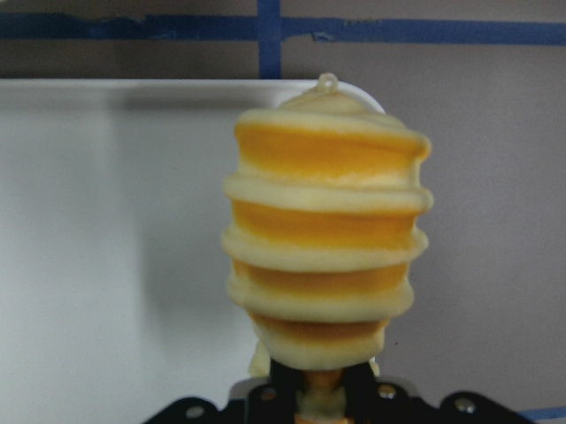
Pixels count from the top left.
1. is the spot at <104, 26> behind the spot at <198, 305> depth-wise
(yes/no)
No
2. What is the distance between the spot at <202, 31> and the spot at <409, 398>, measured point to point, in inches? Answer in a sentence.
The Euclidean distance from the spot at <202, 31> to the spot at <409, 398> measures 6.2 inches.
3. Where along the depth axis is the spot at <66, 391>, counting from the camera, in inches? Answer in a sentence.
In camera coordinates, the spot at <66, 391> has a depth of 9.0 inches.
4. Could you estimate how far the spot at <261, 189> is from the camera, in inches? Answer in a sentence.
In this image, the depth of the spot at <261, 189> is roughly 4.8 inches.
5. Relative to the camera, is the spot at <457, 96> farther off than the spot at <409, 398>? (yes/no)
Yes
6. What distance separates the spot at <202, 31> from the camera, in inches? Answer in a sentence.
The spot at <202, 31> sits 6.8 inches from the camera.
